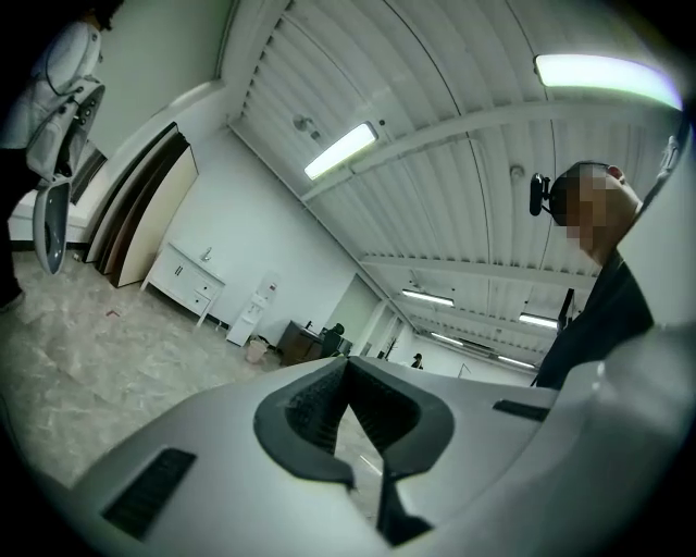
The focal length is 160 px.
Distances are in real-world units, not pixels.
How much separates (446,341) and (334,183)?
18.496 feet

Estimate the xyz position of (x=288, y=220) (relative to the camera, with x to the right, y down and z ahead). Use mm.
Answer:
(-1119, -1136, 3009)

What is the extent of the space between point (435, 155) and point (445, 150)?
0.111 metres

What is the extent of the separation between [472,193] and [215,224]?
3.567 metres

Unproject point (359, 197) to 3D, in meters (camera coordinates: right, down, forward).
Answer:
(0.201, -1.279, 2.437)

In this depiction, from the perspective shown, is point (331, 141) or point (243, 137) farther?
point (243, 137)

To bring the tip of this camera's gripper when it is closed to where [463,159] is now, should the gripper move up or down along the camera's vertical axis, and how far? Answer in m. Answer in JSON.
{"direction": "up", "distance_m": 1.184}

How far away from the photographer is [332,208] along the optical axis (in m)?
3.069

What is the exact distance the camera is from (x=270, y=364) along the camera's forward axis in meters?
2.427

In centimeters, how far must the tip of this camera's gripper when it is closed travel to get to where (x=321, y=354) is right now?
280.5

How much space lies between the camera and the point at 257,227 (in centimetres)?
267.0

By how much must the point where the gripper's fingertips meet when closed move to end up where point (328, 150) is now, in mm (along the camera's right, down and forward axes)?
(-193, -1403, 1370)

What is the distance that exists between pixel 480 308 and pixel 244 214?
16.714 feet

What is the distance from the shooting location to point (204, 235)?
2.142 meters

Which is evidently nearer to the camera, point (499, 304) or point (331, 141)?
point (331, 141)

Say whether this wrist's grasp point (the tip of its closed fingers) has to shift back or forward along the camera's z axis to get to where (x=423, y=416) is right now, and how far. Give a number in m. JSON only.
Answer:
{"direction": "back", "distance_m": 0.052}

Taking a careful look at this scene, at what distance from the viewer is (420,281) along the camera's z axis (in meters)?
3.644

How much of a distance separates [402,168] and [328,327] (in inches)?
142.05

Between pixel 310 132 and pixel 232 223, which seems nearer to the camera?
pixel 310 132

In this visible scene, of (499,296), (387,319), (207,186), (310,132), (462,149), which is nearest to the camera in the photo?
(462,149)

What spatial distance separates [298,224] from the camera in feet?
10.337

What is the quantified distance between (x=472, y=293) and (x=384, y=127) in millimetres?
3170

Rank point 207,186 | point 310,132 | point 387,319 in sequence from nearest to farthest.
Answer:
point 310,132, point 207,186, point 387,319

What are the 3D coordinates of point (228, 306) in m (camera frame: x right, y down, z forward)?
(-2.058, 0.480, 2.525)

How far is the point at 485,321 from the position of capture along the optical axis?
3.167m

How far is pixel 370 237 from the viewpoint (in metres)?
3.279

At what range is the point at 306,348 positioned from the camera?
294.3cm
